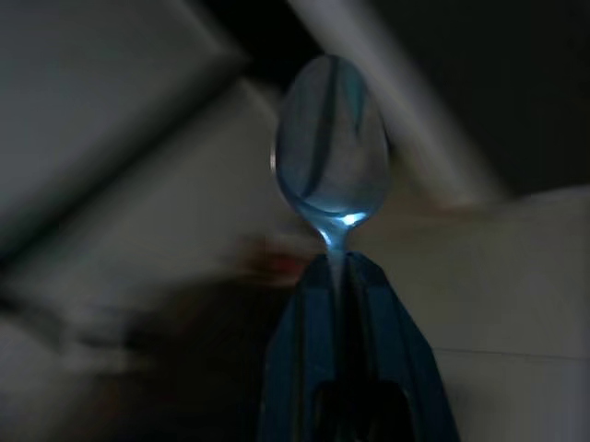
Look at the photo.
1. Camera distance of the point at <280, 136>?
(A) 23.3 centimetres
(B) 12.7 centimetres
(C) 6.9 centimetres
B
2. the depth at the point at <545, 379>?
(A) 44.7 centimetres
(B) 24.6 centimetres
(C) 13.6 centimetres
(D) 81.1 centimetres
D
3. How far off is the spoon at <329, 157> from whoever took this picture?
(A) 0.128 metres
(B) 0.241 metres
A
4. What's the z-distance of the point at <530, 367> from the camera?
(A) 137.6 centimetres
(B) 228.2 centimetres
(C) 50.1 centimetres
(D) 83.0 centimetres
D
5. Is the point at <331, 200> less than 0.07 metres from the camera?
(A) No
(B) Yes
A
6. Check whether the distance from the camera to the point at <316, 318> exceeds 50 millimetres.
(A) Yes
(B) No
A
